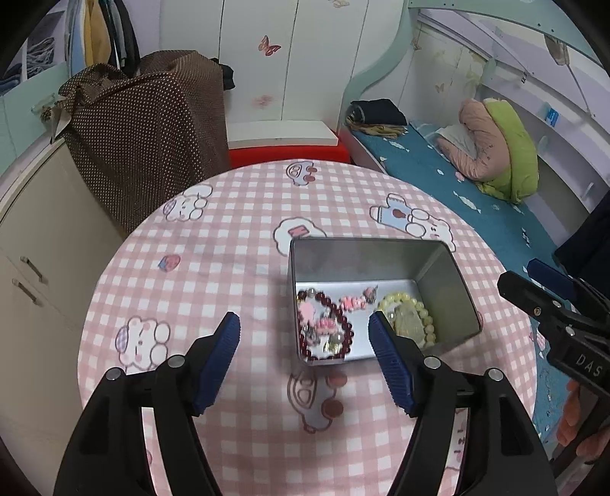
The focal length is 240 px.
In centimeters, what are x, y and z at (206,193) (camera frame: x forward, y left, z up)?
(30.2, 14.0, 8.7)

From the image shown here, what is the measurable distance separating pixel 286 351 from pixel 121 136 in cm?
77.8

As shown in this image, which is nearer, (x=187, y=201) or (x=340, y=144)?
(x=187, y=201)

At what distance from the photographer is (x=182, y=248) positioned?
24.1cm

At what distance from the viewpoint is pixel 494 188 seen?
3.342 ft

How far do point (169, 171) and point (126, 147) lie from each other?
190 millimetres

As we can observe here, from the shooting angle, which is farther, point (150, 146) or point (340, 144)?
point (340, 144)

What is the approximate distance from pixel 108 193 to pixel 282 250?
86.0 centimetres

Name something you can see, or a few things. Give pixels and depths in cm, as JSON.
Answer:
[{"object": "open rectangular silver tin", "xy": [366, 260], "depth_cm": 20.6}]

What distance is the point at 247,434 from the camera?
139 mm

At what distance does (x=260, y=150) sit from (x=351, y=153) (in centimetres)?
55.0

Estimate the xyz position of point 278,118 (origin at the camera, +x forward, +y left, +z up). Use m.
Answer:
(1.303, 0.174, 0.869)

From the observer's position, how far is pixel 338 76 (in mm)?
1135

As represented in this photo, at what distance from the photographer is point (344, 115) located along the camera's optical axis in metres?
1.312

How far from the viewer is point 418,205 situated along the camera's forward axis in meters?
0.341

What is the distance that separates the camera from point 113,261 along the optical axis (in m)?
0.214

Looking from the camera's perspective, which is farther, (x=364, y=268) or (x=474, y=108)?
(x=474, y=108)

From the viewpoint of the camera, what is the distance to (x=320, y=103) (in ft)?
4.176
